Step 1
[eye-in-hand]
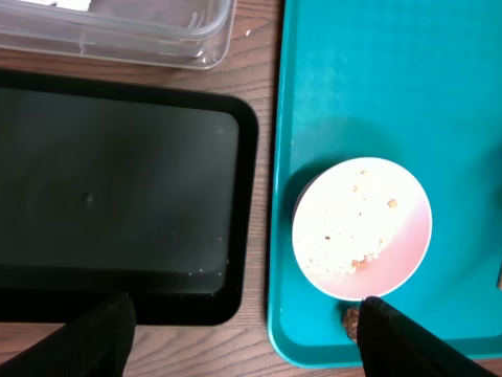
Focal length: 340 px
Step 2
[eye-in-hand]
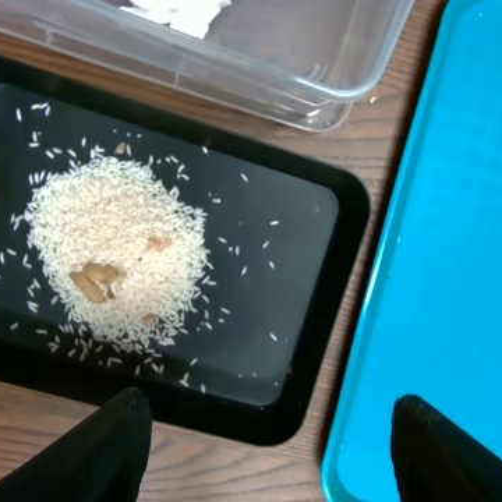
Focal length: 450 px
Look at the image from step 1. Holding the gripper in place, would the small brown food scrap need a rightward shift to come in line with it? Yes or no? no
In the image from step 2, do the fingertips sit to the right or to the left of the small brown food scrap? right
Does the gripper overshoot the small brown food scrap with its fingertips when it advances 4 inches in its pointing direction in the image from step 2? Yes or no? no
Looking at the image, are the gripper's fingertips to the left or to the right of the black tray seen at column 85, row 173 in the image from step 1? right
